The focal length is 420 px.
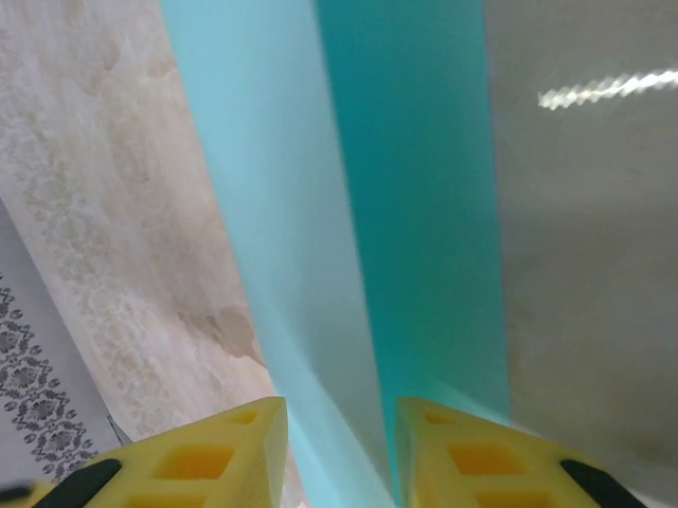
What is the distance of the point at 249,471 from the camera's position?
61mm

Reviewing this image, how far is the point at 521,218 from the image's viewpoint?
0.072 m

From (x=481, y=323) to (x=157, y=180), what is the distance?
0.140 metres

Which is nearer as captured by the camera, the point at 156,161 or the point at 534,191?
the point at 534,191

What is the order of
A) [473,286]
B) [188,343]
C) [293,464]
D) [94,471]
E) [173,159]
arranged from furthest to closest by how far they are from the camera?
[188,343] > [293,464] > [173,159] > [473,286] > [94,471]

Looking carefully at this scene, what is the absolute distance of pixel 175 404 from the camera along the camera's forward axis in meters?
0.303

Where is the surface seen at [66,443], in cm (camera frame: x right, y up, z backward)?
(-42.2, -28.7, -63.6)

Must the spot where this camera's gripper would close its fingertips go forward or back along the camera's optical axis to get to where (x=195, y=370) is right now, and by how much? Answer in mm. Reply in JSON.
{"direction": "forward", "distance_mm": 142}

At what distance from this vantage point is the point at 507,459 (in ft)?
0.222

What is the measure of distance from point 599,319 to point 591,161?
27mm

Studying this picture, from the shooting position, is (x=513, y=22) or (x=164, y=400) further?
(x=164, y=400)

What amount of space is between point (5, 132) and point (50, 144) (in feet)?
0.386

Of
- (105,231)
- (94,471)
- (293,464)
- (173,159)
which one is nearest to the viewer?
(94,471)

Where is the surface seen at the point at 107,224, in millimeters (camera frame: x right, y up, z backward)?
(-136, 20, -242)

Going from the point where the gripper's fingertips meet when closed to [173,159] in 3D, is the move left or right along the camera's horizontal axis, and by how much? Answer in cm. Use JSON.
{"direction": "left", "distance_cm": 6.2}

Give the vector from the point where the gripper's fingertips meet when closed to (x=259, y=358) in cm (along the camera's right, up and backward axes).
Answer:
(-3.3, -0.5, -7.6)

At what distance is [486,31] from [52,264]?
0.494 meters

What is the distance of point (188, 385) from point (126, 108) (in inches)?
6.64

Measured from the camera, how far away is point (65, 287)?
0.434 meters

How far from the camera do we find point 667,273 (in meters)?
0.060

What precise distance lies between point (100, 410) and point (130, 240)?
576 mm

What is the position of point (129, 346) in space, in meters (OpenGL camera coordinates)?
(-0.167, -0.070, -0.330)

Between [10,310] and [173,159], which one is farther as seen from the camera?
[10,310]

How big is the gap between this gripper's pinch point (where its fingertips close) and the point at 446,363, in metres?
0.026

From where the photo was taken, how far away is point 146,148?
164mm

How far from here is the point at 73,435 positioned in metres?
0.642

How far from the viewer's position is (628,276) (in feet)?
0.210
